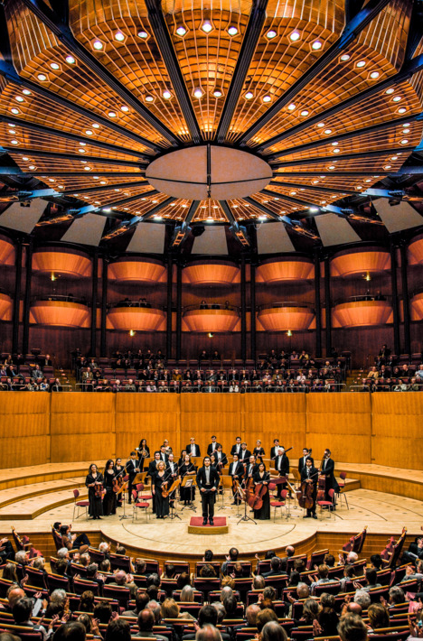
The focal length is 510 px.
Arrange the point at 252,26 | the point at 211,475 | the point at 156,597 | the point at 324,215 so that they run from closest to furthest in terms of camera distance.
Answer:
the point at 156,597
the point at 252,26
the point at 211,475
the point at 324,215

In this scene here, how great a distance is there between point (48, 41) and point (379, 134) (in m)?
7.39

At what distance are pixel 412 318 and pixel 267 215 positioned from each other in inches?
310

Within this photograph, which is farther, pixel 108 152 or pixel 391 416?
pixel 391 416

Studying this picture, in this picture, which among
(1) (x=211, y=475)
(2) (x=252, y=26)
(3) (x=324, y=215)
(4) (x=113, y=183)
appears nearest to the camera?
(2) (x=252, y=26)

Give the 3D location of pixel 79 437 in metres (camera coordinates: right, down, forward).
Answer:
(-4.48, 3.96, 17.13)

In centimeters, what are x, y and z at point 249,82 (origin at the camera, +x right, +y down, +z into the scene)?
(74, -461, 987)

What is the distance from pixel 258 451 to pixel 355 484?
401 centimetres

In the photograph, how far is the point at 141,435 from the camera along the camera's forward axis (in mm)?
17790

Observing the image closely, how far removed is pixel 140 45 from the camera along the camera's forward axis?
8737 mm

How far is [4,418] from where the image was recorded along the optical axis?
15421 millimetres

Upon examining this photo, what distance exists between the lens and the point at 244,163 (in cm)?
1260

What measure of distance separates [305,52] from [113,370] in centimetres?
1378

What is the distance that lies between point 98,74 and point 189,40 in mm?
1900

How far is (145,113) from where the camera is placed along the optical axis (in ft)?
34.9

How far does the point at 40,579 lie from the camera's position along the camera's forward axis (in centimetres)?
589

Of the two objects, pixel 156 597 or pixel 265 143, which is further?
pixel 265 143

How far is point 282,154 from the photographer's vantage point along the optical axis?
40.9ft

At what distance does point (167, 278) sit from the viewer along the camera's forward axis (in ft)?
77.5

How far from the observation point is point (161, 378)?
19713mm

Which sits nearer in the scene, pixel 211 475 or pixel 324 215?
pixel 211 475

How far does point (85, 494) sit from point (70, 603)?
8.66 meters

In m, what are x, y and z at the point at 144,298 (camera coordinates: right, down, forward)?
(-3.18, -1.04, 23.96)
